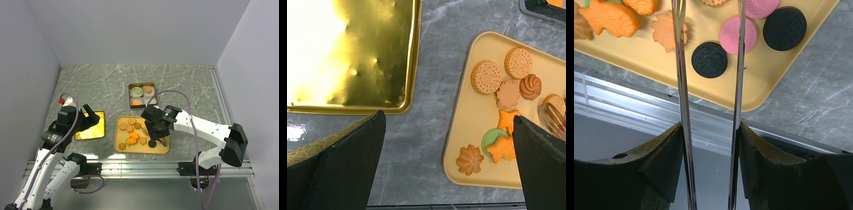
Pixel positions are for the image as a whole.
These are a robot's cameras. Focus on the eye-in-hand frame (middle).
sideways move needed to align with the gold lid at pixel (329,29)?
=> Left: 141 mm.
camera to the gold lid at pixel (329,29) distance pls
=> 283 mm.
